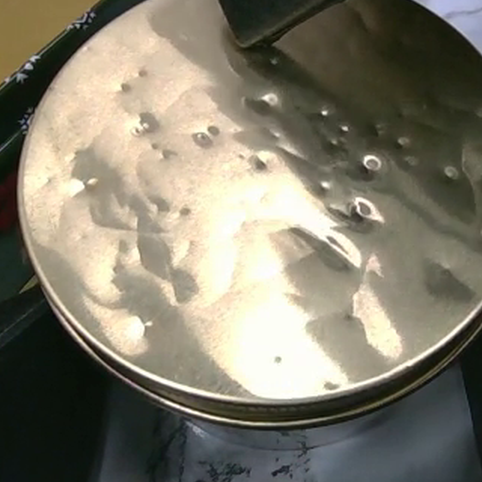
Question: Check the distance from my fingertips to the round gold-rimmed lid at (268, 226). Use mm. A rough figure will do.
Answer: 63 millimetres

